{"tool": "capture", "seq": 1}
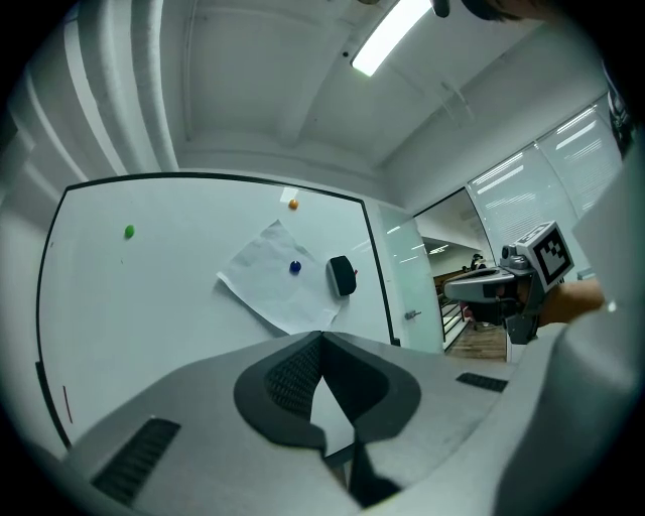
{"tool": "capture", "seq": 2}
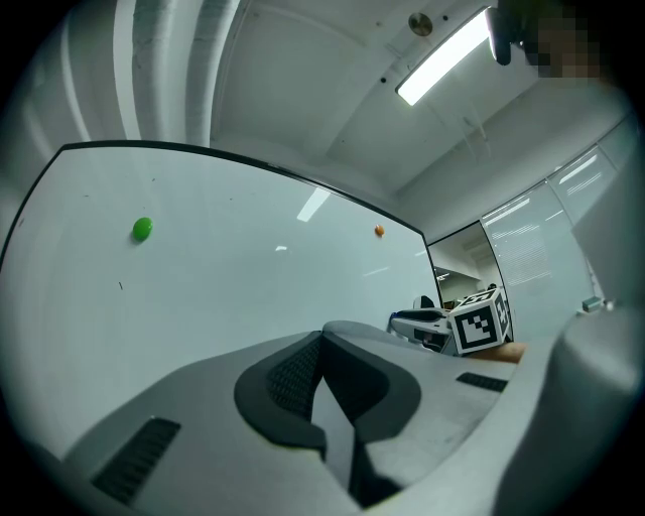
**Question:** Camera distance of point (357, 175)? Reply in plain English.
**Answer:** The distance between the lens and point (357, 175) is 7.1 ft.

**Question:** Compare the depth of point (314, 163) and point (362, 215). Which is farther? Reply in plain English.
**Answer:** Between point (314, 163) and point (362, 215), the object deeper in the scene is point (314, 163).

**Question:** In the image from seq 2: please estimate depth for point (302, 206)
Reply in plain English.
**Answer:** Seen from the camera, point (302, 206) lies at a depth of 0.9 ft.

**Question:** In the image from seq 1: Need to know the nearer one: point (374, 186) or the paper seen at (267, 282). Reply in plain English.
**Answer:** Comparing how far point (374, 186) and the paper seen at (267, 282) are from the camera, the nearer is the paper seen at (267, 282).

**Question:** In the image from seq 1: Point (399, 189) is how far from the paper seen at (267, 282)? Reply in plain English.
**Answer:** Straight-line distance, the paper seen at (267, 282) to point (399, 189): 8.9 ft.

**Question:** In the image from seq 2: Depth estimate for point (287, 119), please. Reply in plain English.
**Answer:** The range from the camera to point (287, 119) is 4.1 ft.

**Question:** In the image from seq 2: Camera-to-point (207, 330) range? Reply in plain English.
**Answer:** Looking through the camera, point (207, 330) is about 0.5 ft away.

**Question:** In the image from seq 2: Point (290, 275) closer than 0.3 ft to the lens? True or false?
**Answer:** False.

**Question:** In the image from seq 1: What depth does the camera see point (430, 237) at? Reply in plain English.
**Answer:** The distance between the lens and point (430, 237) is 7.7 ft.

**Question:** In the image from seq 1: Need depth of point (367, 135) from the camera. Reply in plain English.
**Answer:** Looking through the camera, point (367, 135) is about 6.0 ft away.

